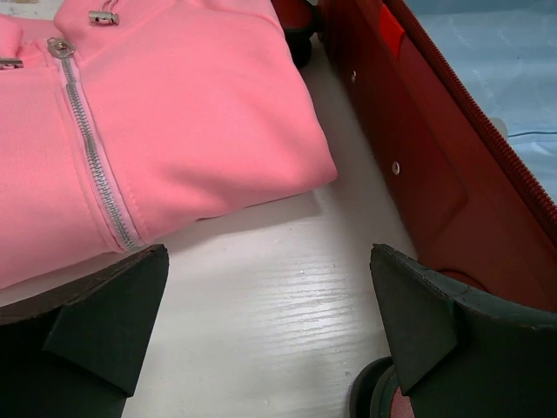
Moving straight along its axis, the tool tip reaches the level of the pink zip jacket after 11 centimeters.
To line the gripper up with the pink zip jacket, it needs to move 8 centimeters left.
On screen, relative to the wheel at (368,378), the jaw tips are higher.
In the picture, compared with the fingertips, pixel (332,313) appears lower.
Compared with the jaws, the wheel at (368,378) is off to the right.
